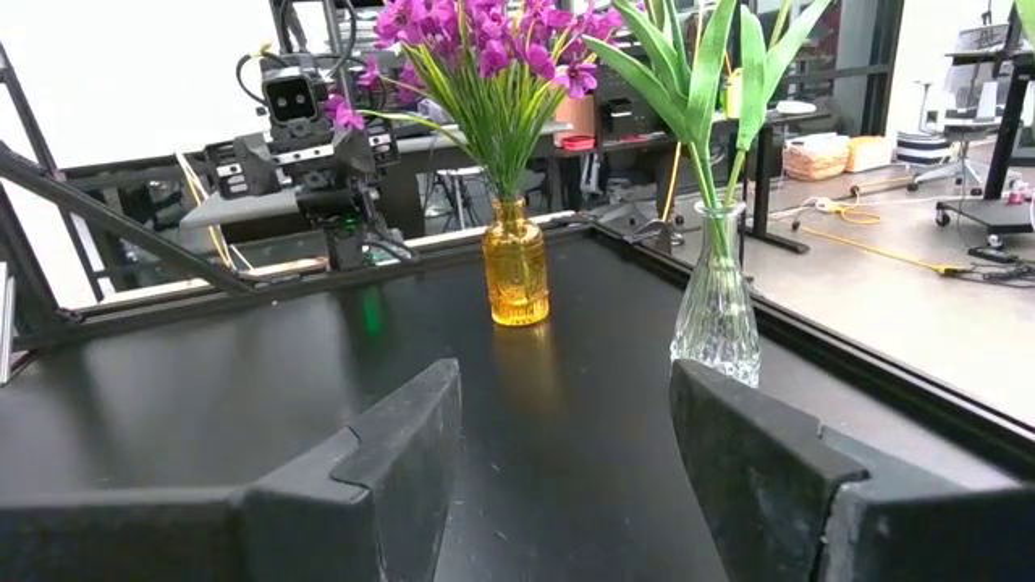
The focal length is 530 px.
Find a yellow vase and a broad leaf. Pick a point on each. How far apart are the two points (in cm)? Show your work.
Yellow vase: at (511, 243), depth ~ 55.0 cm
Broad leaf: at (637, 75), depth ~ 33.8 cm
Difference in the image plane ~ 12.4 cm
Depth difference = 55.0 - 33.8 = 21.2 cm
Distance = sqrt(difference in the image plane**2 + depth difference**2) = sqrt(12.4**2 + 21.2**2) = 24.6 cm
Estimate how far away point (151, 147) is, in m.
2.837
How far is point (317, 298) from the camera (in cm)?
69.6
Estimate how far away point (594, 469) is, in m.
0.351
